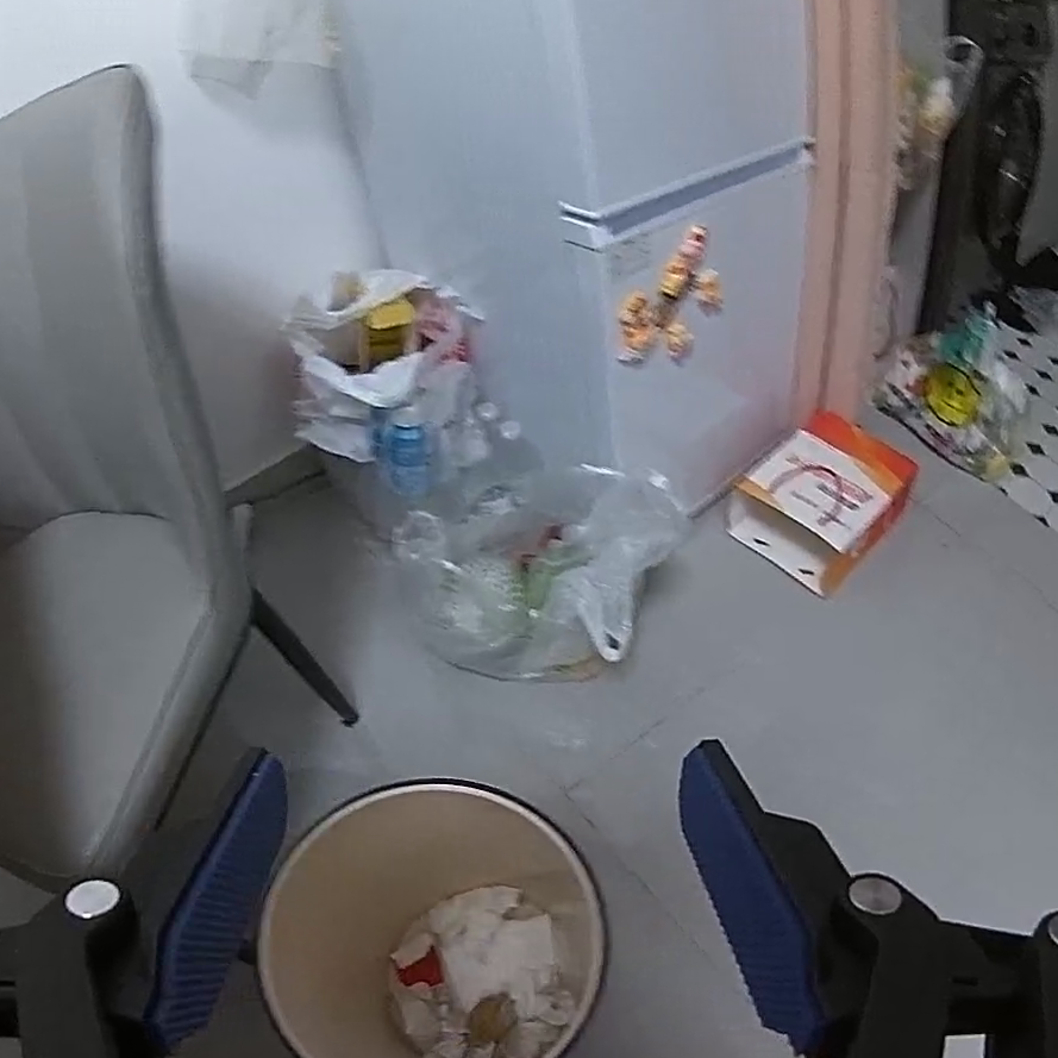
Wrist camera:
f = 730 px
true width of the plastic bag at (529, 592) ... 37.2 cm
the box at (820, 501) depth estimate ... 102.9 cm
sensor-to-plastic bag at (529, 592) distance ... 97.0 cm
